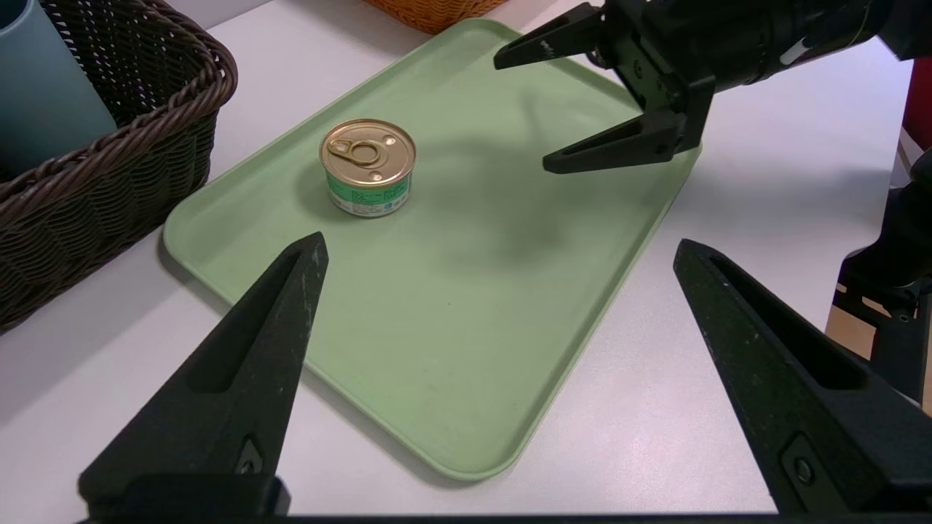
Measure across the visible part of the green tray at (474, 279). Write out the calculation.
Real size ~ 27.1 cm
Edge pixels: (321, 111), (592, 330)
Size in the image = sqrt((592 - 321)**2 + (330 - 111)**2) = 348 px
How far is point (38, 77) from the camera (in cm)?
24.8
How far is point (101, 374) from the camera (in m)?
0.26
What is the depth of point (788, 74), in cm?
52.5
